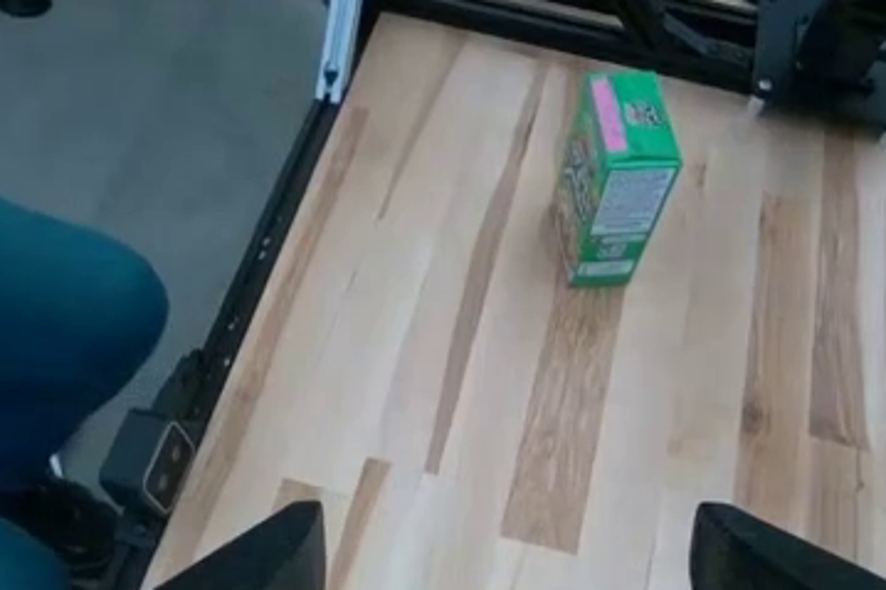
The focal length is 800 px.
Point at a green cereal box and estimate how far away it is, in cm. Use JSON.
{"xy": [623, 159], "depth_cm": 44.2}
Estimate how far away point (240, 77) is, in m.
1.678
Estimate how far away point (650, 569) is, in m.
0.468
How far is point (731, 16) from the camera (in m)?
0.657
